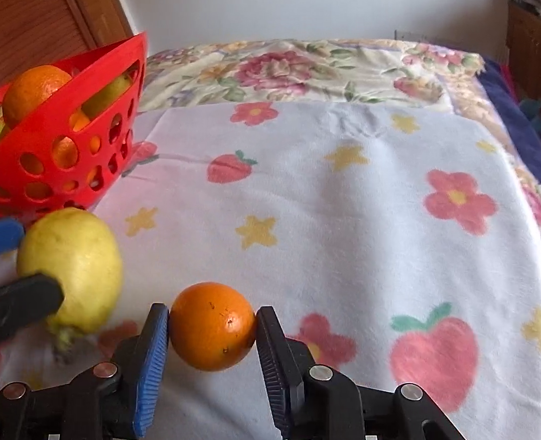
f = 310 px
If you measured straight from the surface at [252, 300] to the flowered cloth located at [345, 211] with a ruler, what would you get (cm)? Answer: 7.4 cm
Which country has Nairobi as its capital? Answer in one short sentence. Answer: Nairobi is the capital of Kenya.
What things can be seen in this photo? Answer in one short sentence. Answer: A gripper, an orange fruit, a yellow fruit, a red basket of fruit and patterned cloths are in view.
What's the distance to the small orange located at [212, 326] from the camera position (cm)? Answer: 10.1 cm
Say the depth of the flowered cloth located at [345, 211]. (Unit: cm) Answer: 17.6 cm
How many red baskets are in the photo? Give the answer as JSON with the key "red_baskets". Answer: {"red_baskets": 1}
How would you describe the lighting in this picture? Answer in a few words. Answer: Soft and fairly even indoor light.
